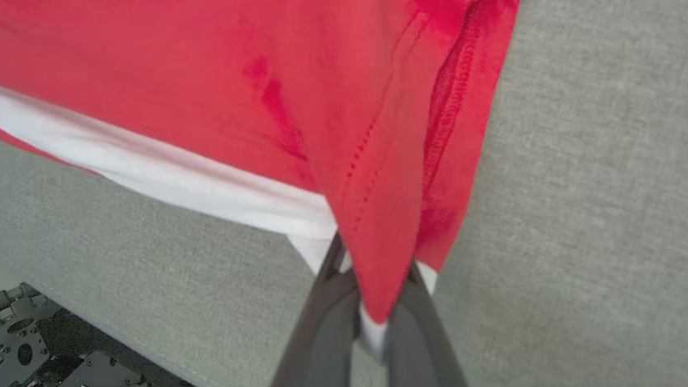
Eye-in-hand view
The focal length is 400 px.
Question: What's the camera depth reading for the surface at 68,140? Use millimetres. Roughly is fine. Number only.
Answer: 162

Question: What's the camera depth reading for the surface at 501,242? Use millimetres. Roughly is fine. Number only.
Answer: 132

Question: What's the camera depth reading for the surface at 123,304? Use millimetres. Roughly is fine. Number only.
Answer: 179

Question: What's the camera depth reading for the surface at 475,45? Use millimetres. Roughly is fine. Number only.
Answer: 137

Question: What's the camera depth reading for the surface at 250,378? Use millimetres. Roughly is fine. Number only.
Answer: 157

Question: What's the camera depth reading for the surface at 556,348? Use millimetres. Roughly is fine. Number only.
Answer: 122

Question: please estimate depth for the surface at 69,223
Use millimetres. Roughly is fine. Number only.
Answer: 192

